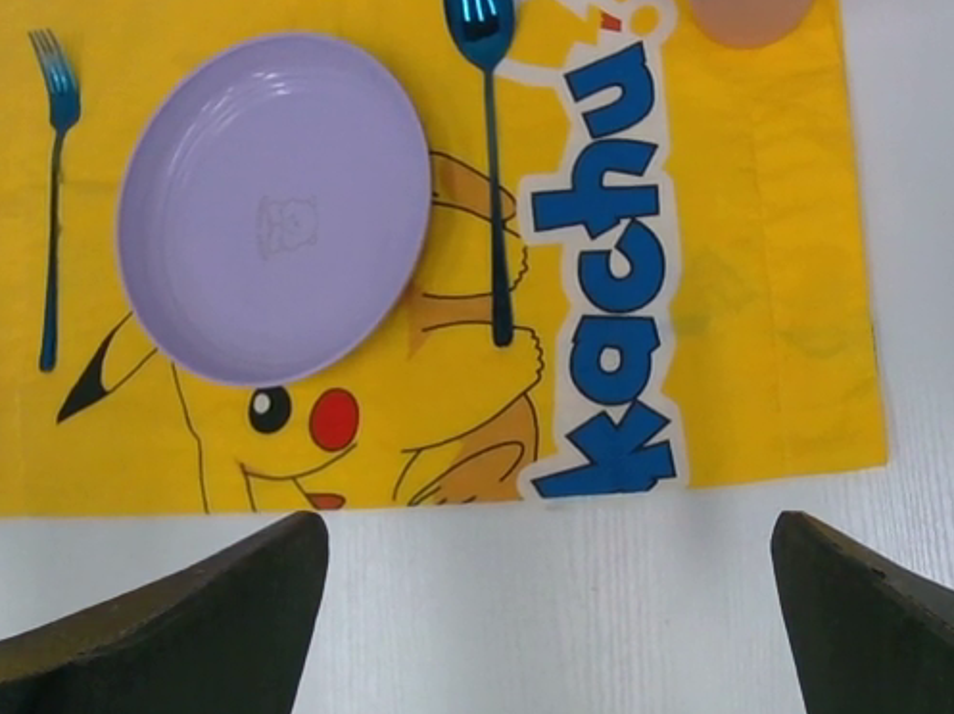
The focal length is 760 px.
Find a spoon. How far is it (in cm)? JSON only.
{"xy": [478, 2], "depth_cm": 38.9}
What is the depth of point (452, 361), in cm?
40.2
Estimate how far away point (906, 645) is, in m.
0.094
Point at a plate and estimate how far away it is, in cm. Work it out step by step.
Location: (273, 204)
Endpoints: (274, 37), (274, 384)
Size in pixels = 384 - 37 = 347 px
True size ~ 19.8 cm
Depth = focal length * true size / size in pixels = 760 * 19.8 / 347 = 43.4 cm
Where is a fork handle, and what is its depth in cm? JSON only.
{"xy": [48, 357], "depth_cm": 47.0}
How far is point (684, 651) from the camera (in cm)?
36.4
